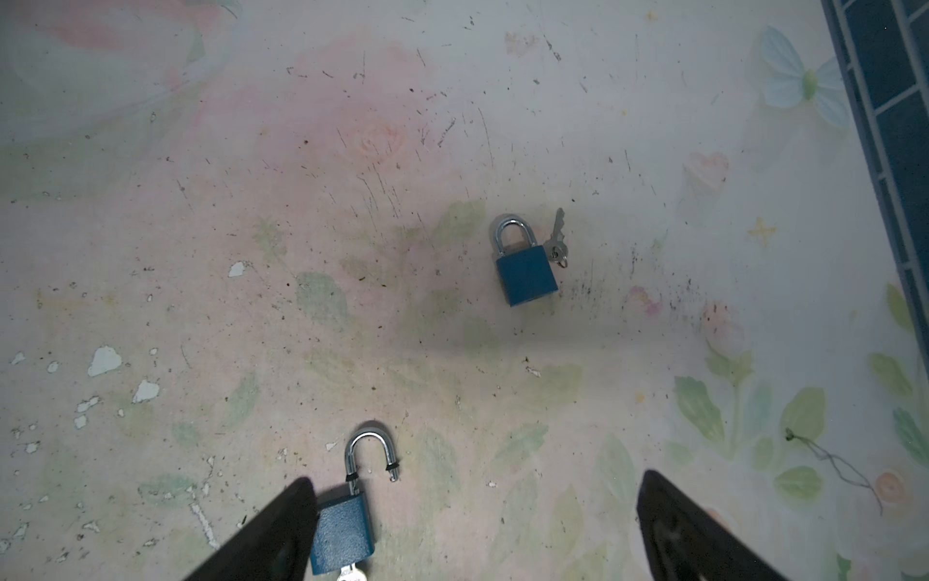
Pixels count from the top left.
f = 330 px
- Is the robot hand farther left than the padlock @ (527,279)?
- Yes
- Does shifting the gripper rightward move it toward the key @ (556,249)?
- Yes
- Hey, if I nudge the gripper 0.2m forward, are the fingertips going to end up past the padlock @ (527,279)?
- Yes
